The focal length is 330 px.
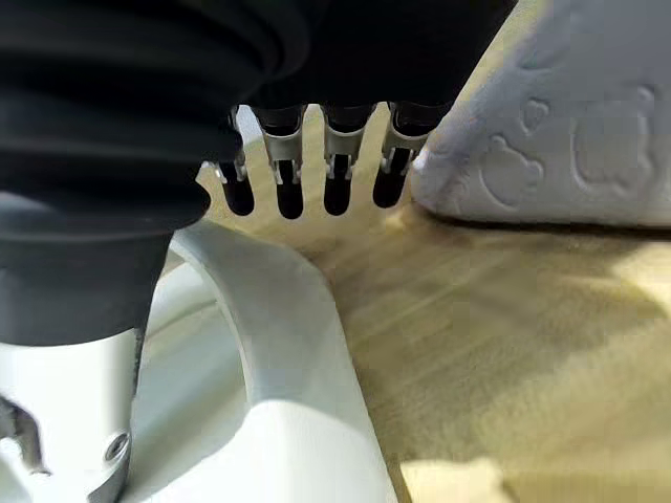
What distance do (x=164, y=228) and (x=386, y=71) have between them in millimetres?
57

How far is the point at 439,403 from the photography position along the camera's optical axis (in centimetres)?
10.3

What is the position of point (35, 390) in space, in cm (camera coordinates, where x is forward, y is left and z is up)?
(7.5, 6.5, -2.8)

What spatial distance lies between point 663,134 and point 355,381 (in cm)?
11.0

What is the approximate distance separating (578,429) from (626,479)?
0.52 inches

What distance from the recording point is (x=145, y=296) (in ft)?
0.25

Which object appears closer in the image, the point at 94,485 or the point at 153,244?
the point at 153,244

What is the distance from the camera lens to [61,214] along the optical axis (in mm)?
50

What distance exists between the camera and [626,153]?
0.09 metres

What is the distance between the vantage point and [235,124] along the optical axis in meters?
0.07

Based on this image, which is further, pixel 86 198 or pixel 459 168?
pixel 459 168

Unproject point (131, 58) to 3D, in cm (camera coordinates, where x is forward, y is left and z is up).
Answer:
(4.3, 2.4, 2.7)

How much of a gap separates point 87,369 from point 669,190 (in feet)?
0.52

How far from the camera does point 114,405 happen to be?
8.5 centimetres

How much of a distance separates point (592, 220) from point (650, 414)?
0.200ft

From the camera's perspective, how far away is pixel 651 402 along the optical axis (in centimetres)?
8.2

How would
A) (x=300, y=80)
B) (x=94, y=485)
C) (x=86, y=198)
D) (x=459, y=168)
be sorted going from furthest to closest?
(x=459, y=168)
(x=94, y=485)
(x=300, y=80)
(x=86, y=198)

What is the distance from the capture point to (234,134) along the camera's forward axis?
62 mm

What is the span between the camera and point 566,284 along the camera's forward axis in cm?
11.0

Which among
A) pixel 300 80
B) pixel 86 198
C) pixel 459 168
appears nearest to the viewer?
pixel 86 198

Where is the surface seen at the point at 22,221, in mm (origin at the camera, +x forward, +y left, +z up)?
(50, 45, 7)

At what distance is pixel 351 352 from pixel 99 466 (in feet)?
0.28

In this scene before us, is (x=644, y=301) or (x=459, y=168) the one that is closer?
(x=644, y=301)
